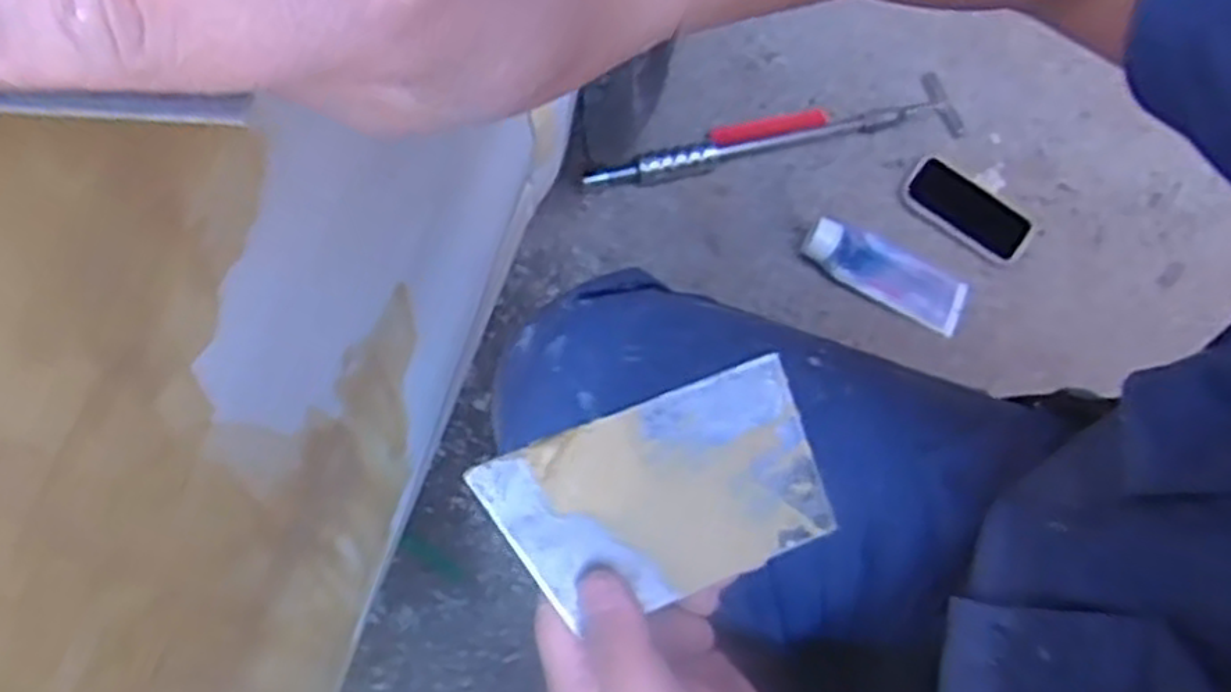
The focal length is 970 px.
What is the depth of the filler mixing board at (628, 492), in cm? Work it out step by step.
Edge pixels: (517, 557), (810, 444)
Actual size ≈ 12.1 cm
Size in pixels = √((810 - 517)² + (557 - 444)²) = 314 px
Depth = focal length · actual size / size in pixels = 970 · 12.1 / 314 = 37.4 cm
